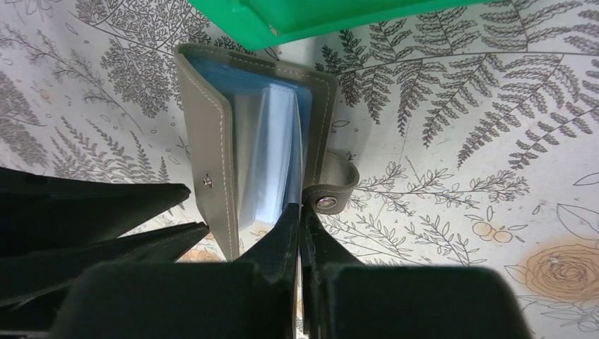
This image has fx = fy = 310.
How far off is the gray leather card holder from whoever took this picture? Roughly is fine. 17cm
